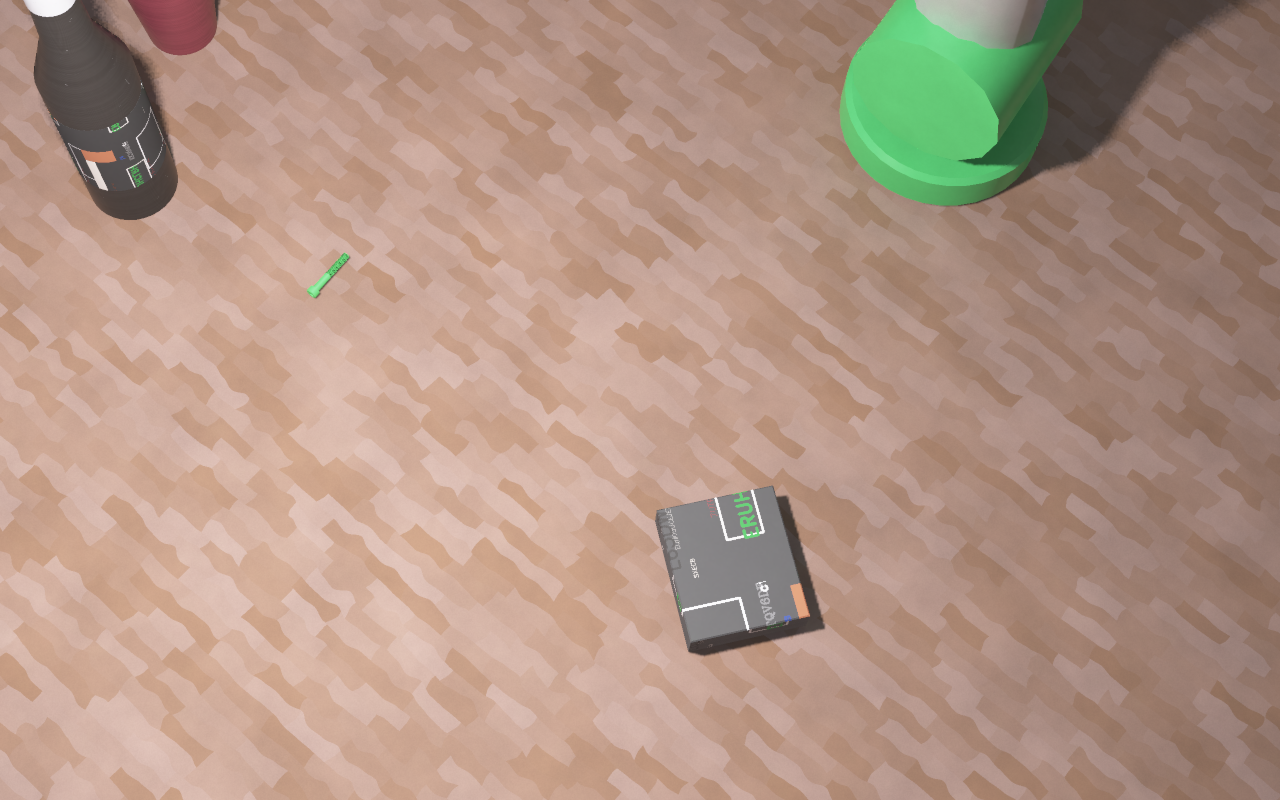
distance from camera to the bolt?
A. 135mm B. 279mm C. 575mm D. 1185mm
D
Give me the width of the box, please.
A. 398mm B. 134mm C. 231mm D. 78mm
D
